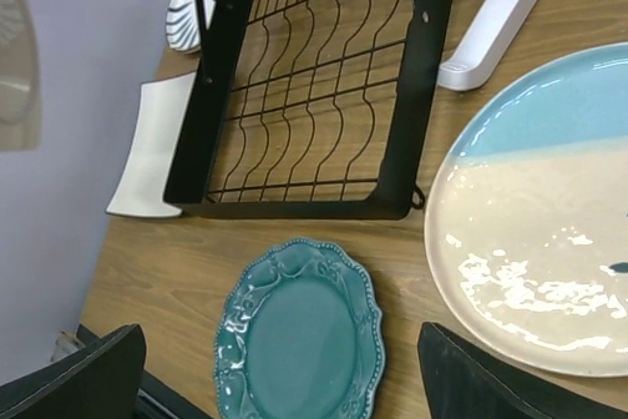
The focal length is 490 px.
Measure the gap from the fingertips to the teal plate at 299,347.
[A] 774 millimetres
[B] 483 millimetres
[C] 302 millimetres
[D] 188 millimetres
C
